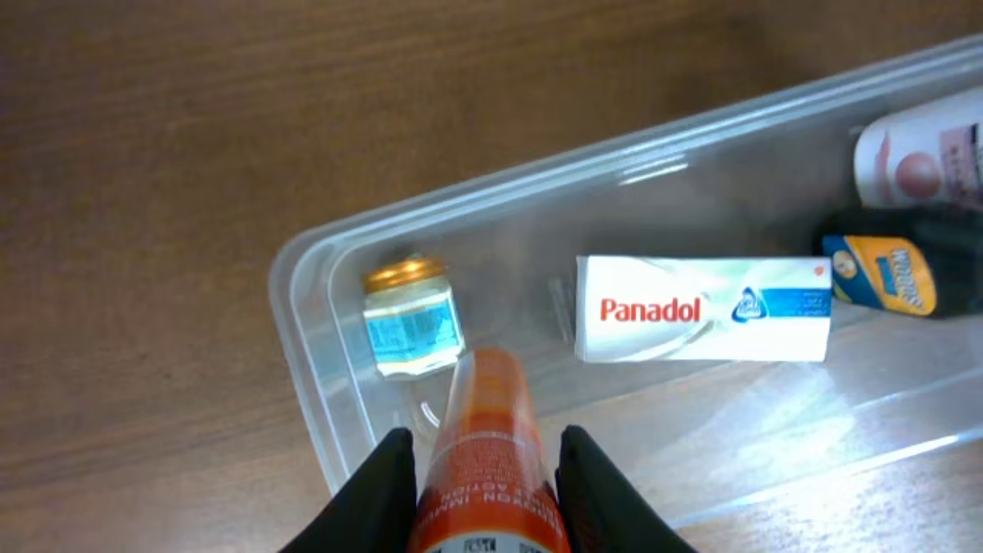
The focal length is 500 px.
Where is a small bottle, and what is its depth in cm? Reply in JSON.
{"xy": [410, 314], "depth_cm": 21.9}
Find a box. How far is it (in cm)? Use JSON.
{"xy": [718, 185], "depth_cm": 26.5}
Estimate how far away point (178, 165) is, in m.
0.261
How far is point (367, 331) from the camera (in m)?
0.244
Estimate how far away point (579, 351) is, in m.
0.250
